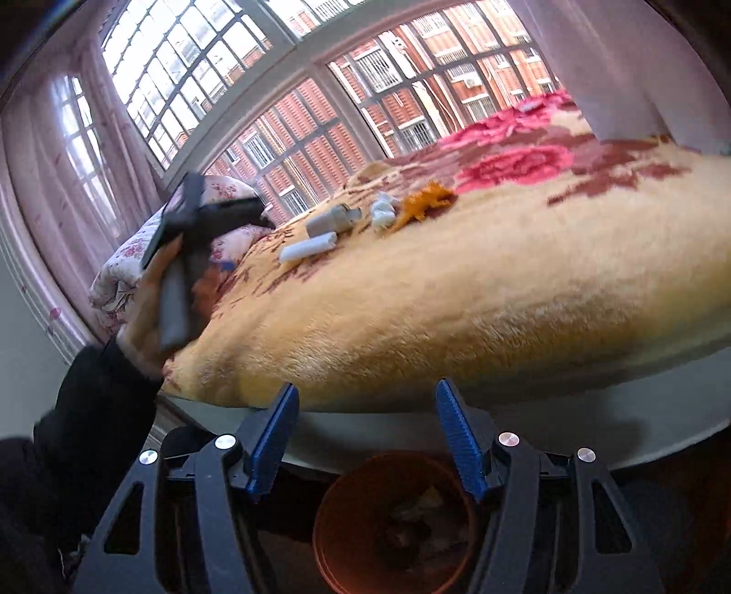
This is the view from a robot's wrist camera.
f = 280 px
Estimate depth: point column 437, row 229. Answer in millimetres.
Looks like 298 millimetres.
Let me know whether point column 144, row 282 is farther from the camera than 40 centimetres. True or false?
false
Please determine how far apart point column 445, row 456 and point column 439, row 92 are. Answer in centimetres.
Approximately 92.0 centimetres.
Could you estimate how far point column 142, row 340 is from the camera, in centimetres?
Close to 20.0 centimetres.
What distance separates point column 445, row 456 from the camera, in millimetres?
Somewhere near 340 millimetres.
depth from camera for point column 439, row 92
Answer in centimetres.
It's 62.8 centimetres away.
